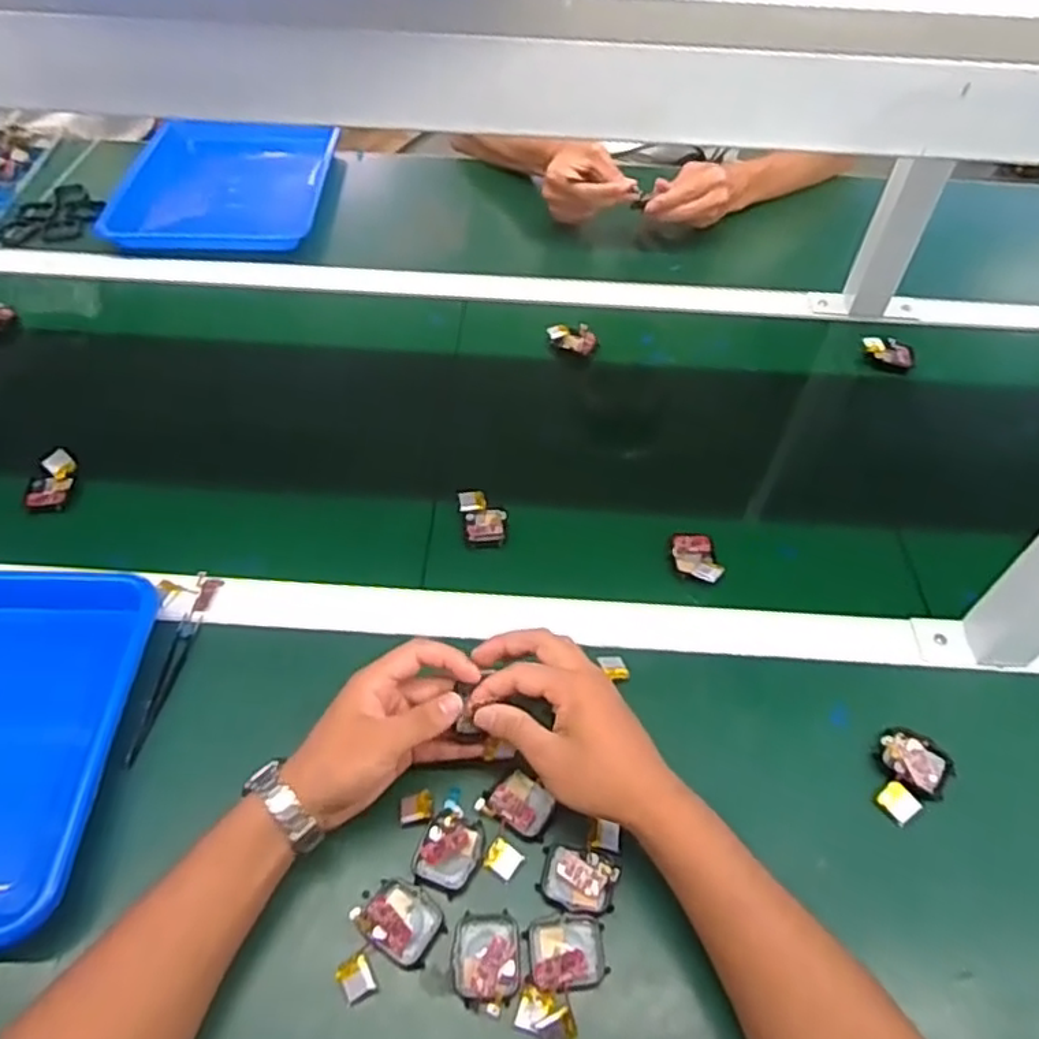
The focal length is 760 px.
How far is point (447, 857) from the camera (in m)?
0.488
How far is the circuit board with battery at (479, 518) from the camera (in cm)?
65.6
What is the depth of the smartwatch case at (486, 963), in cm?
45.6
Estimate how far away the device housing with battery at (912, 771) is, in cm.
52.9
